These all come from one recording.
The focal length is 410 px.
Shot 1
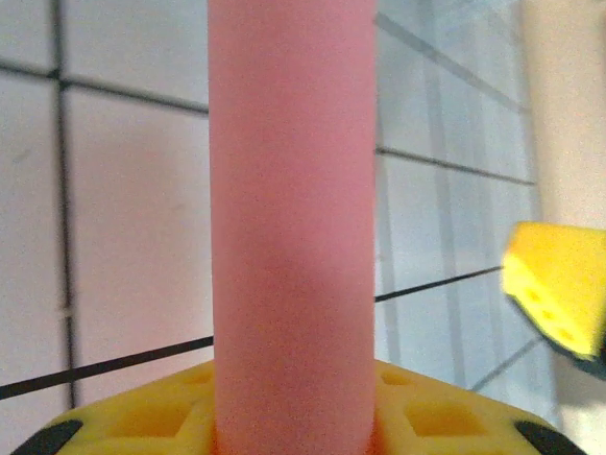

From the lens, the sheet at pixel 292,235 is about 5.4 centimetres away.
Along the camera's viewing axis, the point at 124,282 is 14.8 centimetres out.
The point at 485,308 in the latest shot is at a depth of 40.7 centimetres.
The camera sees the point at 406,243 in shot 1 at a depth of 30.2 centimetres.
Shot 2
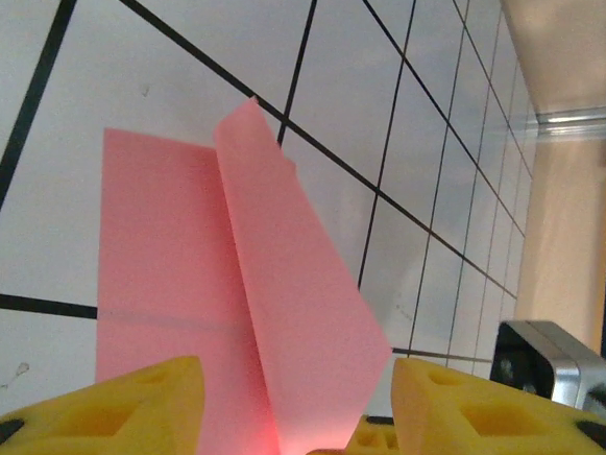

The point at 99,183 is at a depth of 12.8 centimetres.
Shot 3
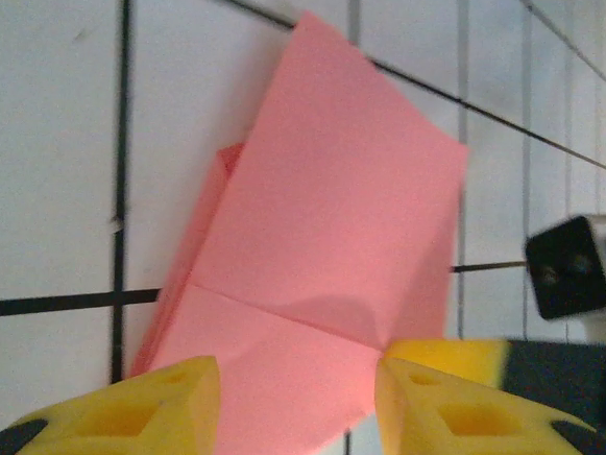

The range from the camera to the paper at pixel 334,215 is 16.3 centimetres.
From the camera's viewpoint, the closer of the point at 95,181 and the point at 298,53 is the point at 95,181.
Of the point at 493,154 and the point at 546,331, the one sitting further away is the point at 546,331.
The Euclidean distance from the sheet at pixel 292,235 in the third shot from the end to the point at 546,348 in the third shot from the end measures 61.6 centimetres.
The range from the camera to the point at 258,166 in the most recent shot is 14.3 centimetres.
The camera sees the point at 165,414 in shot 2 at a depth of 6.8 centimetres.
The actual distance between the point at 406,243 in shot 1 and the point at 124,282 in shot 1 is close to 20.8 centimetres.
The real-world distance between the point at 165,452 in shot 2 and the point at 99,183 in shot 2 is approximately 9.0 centimetres.
